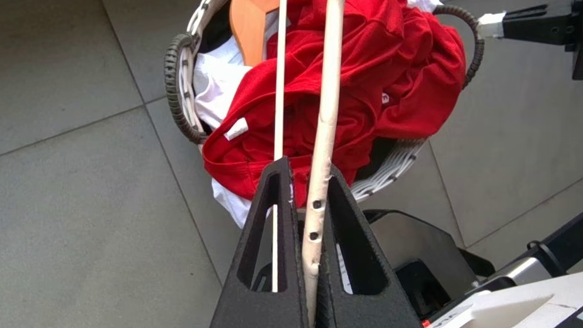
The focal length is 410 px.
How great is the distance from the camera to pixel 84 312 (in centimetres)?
73.8

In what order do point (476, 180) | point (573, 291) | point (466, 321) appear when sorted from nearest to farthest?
point (573, 291)
point (466, 321)
point (476, 180)

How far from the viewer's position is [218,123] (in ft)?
1.734

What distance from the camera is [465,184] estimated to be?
1084 millimetres

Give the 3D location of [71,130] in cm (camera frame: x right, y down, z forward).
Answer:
(-41.0, -6.4, 74.5)

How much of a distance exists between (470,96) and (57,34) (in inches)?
37.64

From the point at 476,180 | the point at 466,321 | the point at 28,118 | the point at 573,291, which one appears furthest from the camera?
the point at 476,180

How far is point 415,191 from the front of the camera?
40.30 inches

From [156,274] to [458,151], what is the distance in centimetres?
78.5

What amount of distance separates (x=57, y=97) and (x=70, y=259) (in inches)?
11.91

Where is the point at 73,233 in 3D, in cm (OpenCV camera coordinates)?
(-40.8, 12.9, 73.7)

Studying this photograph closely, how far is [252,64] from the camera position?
0.517 meters

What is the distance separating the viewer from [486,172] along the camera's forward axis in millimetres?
1110

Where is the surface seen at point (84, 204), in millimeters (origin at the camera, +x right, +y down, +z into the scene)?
(-390, 77, 746)

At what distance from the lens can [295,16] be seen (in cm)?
52.4

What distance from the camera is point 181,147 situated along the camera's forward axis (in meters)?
0.818

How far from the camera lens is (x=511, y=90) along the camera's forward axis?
1149 mm

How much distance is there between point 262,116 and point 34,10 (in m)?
0.538

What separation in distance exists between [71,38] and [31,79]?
10.4cm

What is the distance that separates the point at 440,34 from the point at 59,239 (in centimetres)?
71.5

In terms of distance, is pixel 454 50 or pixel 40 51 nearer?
pixel 454 50

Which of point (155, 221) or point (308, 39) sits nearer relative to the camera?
point (308, 39)

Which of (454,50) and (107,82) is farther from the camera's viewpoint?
(107,82)
